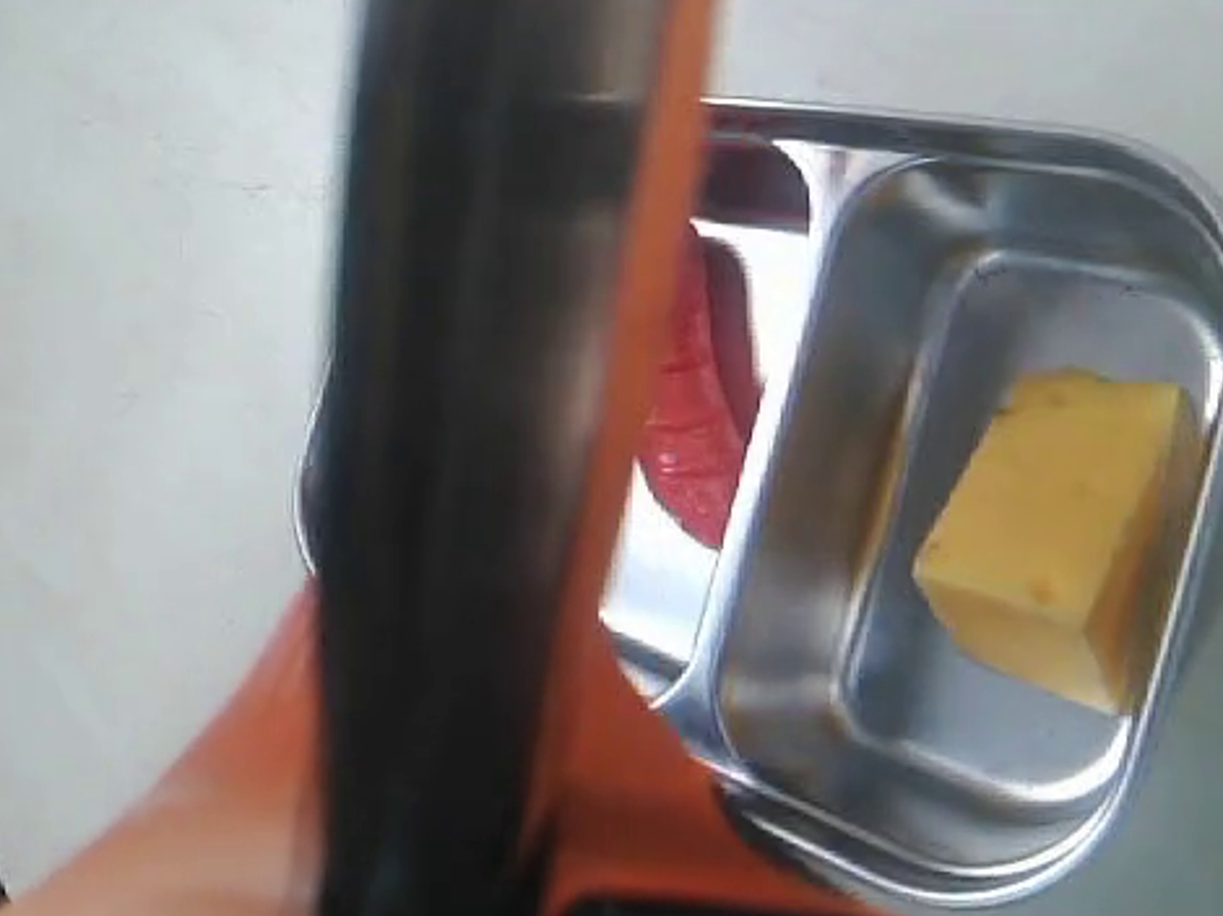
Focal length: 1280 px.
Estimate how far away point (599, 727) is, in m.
0.09
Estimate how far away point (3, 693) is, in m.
0.54
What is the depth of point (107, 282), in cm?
55.4
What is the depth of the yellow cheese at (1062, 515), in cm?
27.5
